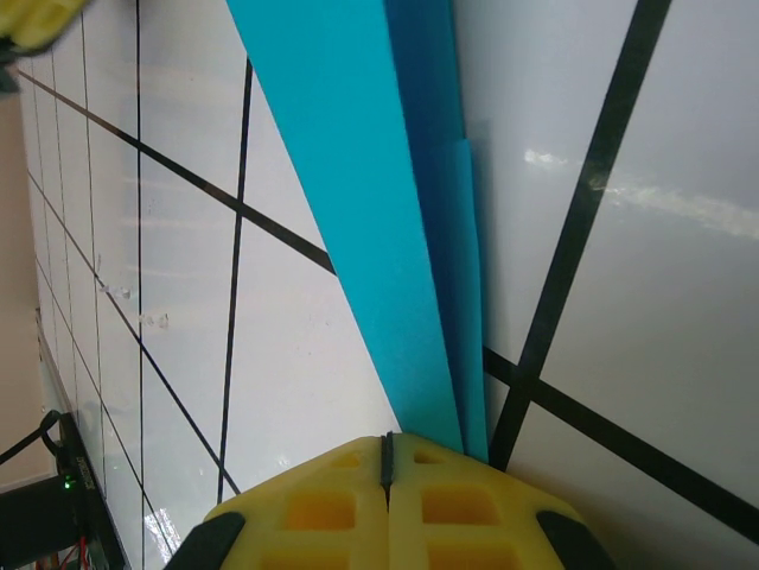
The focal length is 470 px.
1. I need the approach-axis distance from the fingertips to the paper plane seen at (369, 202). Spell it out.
Seven millimetres.
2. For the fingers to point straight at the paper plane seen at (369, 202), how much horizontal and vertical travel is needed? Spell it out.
Four millimetres left, fifty-one millimetres up.
